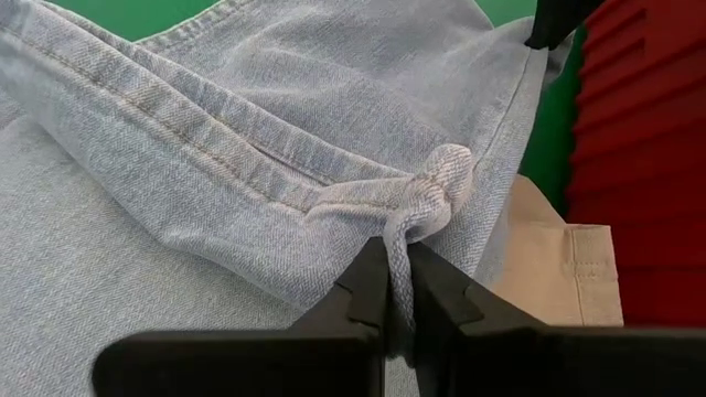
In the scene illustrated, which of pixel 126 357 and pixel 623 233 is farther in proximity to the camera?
pixel 623 233

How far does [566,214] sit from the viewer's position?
1.093ft

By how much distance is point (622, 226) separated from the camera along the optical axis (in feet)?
0.884

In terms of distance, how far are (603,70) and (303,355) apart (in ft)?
1.382

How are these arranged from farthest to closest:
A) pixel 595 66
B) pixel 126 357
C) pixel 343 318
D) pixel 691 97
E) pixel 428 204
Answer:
1. pixel 595 66
2. pixel 691 97
3. pixel 428 204
4. pixel 343 318
5. pixel 126 357

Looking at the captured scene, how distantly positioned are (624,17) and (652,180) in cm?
18.9

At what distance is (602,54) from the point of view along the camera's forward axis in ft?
1.140

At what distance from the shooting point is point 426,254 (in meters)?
0.090

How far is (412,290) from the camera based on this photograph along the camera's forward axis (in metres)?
0.085

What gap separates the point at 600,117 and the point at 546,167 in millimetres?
61

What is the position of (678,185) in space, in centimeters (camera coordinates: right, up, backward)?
(22.2, 1.0, -24.0)

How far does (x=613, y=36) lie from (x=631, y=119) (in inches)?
4.59

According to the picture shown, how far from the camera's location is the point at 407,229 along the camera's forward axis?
98 mm

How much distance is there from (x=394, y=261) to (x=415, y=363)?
0.081ft

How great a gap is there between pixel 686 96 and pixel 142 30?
0.380m

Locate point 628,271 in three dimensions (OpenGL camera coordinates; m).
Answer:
(0.196, -0.051, -0.251)

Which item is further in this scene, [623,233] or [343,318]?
[623,233]

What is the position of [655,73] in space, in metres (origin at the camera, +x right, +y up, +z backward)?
(0.246, 0.103, -0.286)

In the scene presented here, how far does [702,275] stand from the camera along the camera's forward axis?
206 millimetres

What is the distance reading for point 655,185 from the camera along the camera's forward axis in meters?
0.256

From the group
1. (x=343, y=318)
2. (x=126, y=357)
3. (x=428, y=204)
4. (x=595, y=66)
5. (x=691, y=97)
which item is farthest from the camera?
(x=595, y=66)

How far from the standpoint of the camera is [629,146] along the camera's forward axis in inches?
11.29

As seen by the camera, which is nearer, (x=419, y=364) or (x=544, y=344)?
(x=544, y=344)
